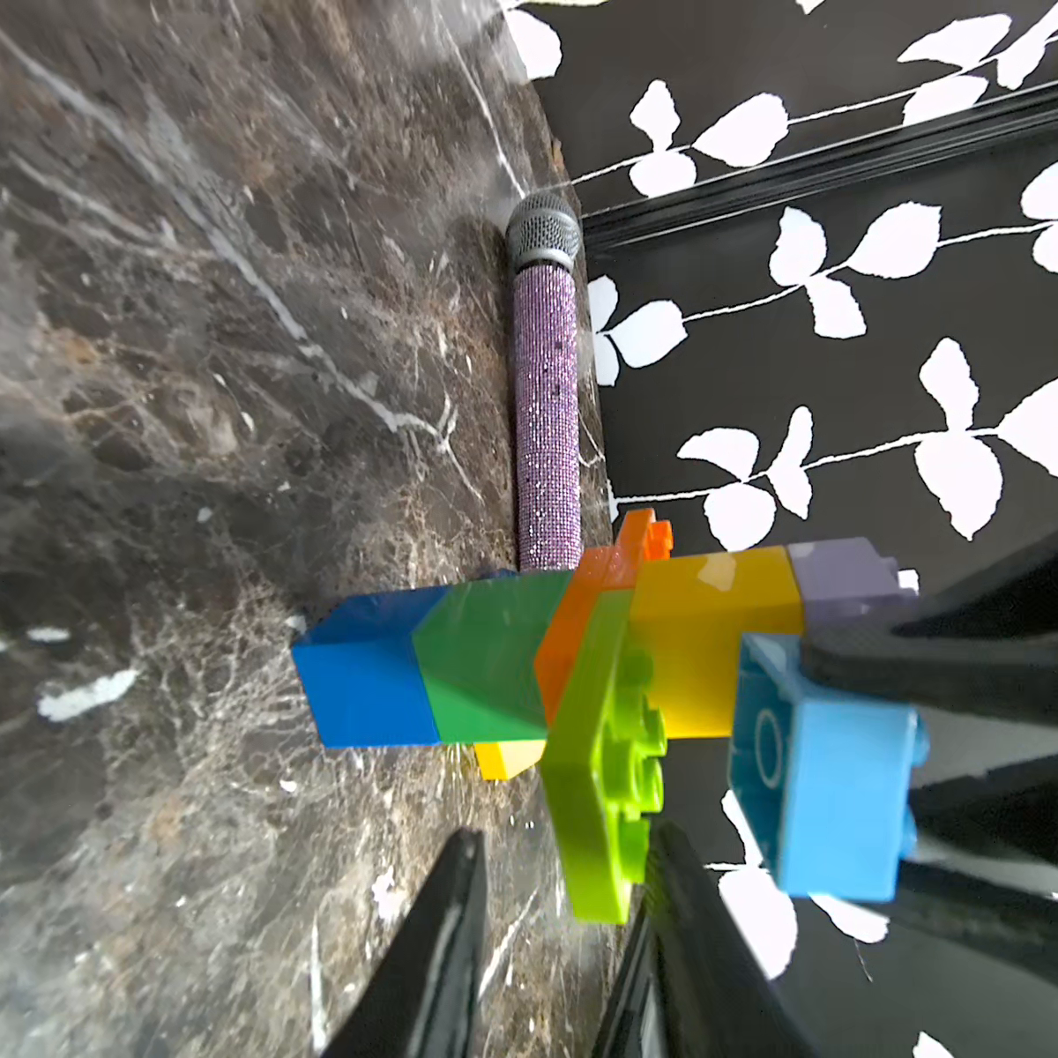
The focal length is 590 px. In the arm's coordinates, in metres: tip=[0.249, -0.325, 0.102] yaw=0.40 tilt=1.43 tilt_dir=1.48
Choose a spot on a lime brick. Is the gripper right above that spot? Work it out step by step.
Lime brick: at (600, 769)
Going straight down, the gripper lands at: (127, 865)
Error right in the image ≈ 0.006 m
Error up in the image ≈ 0.013 m
Image right, in the arm's axes = (cos(yaw), sin(yaw)) = (cos(0.40), sin(0.40)) = (0.921, 0.389)
Image up, in the arm's axes = (-sin(yaw), cos(yaw)) = (-0.389, 0.921)
Move = error right × image right + error up × image up = 0.006 × (0.921, 0.389) + 0.013 × (-0.389, 0.921) = (0.000, 0.014) m
Target = tip + move = (0.249, -0.325) + (0.000, 0.014) = (0.249, -0.311) m
Distance to move = √(0.000² + 0.014²) = 0.014 m
Lined up (within 0.02 m)? 0.014 < 0.02, so yes
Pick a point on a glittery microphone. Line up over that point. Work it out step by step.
Glittery microphone: at (549, 413)
Going straight down, the gripper lands at: (127, 865)
Error right in the image ≈ 0.148 m
Error up in the image ≈ 0.234 m
Image right, in the arm's axes = (cos(yaw), sin(yaw)) = (cos(0.40), sin(0.40)) = (0.921, 0.389)
Image up, in the arm's axes = (-sin(yaw), cos(yaw)) = (-0.389, 0.921)
Move = error right × image right + error up × image up = 0.148 × (0.921, 0.389) + 0.234 × (-0.389, 0.921) = (0.045, 0.273) m
Target = tip + move = (0.249, -0.325) + (0.045, 0.273) = (0.294, -0.052) m
Distance to move = √(0.045² + 0.273²) = 0.277 m
Lined up before moving (within 0.02 m)? 0.277 ≥ 0.02, so no
